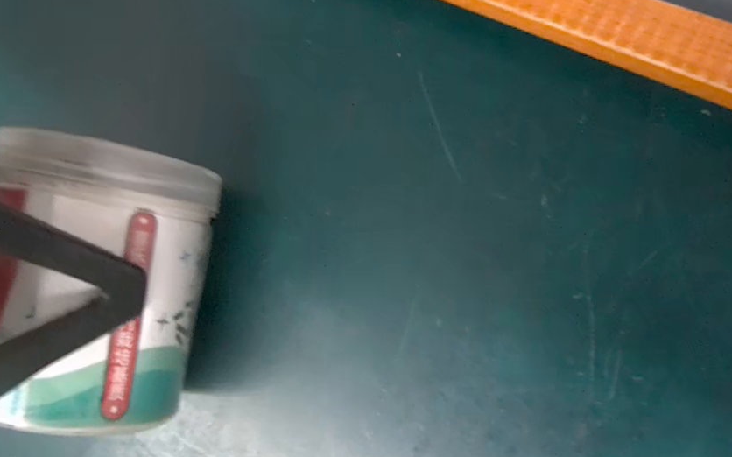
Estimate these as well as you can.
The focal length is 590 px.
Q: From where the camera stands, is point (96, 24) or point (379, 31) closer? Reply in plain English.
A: Comparing point (96, 24) with point (379, 31), the nearer to the camera is point (379, 31).
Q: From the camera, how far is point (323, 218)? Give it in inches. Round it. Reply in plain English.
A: Measured from the camera, point (323, 218) is 9 inches away.
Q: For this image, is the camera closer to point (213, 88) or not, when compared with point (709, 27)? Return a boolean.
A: False
